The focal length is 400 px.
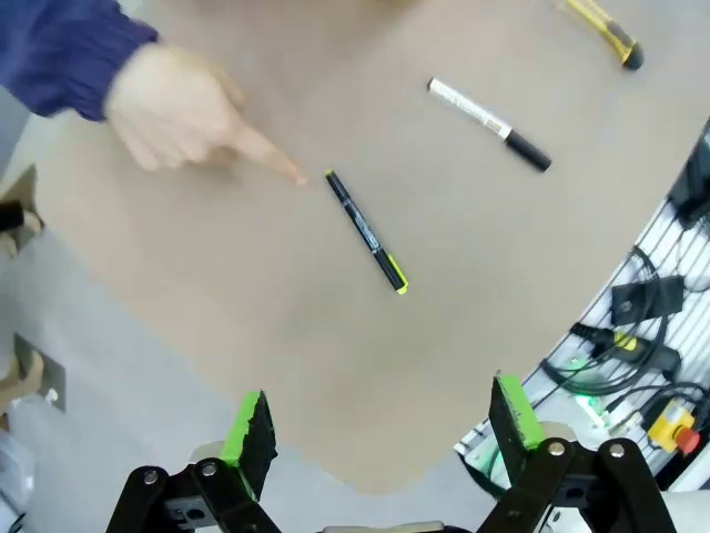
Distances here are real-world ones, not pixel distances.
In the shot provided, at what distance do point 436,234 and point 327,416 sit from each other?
0.725ft

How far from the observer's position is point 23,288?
1394mm

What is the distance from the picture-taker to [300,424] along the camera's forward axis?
41.6 cm

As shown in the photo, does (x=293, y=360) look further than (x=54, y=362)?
No

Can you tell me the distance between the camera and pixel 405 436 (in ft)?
1.344

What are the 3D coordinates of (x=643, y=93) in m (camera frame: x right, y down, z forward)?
(0.316, -0.192, 0.324)

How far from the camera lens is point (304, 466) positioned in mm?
1403

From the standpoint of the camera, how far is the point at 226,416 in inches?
55.92

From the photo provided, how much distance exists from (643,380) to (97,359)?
1.800 m

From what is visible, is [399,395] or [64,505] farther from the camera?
[64,505]

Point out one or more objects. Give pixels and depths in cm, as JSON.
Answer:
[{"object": "box cutter", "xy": [605, 31], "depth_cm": 31.0}, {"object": "slim black pen", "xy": [366, 232], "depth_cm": 36.2}, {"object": "brown table", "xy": [279, 334], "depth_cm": 39.7}, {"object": "white marker", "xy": [488, 124], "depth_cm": 34.2}]

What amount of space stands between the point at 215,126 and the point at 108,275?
0.272m

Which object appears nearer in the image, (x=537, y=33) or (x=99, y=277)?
(x=537, y=33)

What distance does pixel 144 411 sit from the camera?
1451 millimetres

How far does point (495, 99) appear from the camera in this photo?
34.2 centimetres

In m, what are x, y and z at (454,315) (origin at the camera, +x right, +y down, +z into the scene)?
(0.098, 0.044, 0.381)

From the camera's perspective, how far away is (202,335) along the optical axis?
0.405m

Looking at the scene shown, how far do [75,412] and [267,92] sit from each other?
187.9cm
